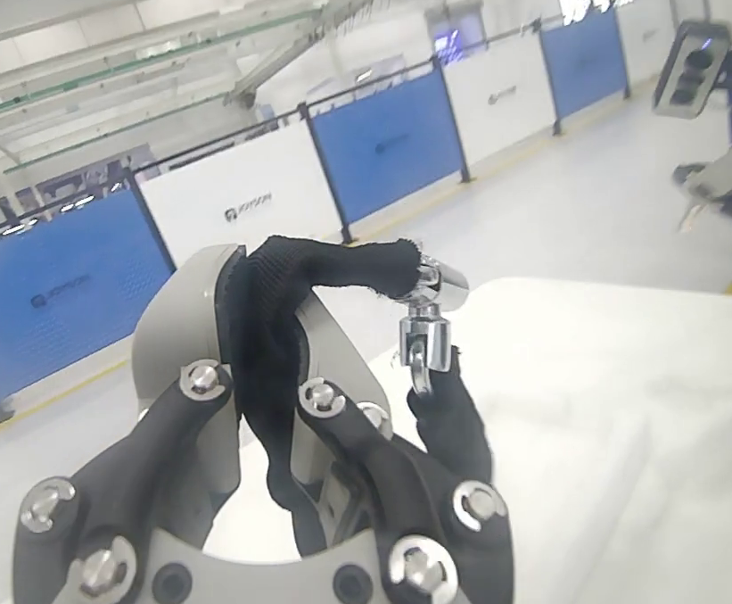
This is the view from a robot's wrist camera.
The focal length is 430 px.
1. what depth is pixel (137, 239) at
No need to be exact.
2.7 m.
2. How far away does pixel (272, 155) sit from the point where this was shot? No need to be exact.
3.1 m.
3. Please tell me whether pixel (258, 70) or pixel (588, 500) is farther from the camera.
Pixel (258, 70).
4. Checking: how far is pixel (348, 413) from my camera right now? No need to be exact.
0.1 m.
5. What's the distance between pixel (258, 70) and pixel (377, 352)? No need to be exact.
5.3 m.
